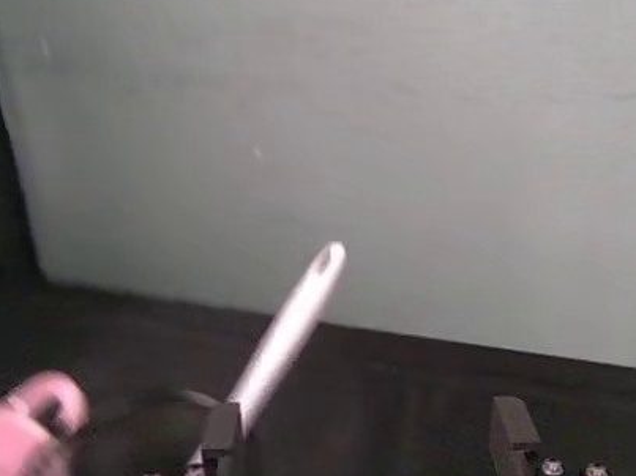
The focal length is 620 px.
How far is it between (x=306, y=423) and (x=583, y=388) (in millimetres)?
186

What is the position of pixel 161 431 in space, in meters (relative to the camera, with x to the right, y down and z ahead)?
(-0.068, 0.084, 0.278)

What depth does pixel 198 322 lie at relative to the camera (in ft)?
1.693

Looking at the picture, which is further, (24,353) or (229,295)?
(229,295)

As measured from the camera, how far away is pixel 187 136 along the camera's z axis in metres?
0.838

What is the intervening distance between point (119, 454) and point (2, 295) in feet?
1.196

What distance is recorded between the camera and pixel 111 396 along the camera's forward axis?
1.465 feet

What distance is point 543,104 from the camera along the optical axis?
68.0 centimetres

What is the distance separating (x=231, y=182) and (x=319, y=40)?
0.232m

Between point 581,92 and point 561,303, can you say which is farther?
point 561,303

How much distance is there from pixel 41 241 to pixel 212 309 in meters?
0.591

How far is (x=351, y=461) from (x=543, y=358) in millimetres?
165

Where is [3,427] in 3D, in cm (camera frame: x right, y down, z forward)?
(-16.4, 9.9, 33.2)

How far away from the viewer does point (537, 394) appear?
421mm

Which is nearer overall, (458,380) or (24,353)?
(458,380)

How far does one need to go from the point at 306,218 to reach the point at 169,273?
9.82 inches

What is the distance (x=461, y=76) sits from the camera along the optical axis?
694 mm

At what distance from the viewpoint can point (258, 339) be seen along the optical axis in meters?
0.489

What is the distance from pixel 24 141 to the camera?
934mm

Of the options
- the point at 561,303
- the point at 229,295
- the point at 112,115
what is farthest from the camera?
the point at 229,295

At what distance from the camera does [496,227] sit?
75.5 cm

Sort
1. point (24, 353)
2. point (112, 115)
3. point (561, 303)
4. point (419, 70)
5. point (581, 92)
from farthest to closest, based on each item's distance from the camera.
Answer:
point (112, 115) → point (561, 303) → point (419, 70) → point (581, 92) → point (24, 353)

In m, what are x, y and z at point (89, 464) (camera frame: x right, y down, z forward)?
(-0.095, 0.094, 0.267)
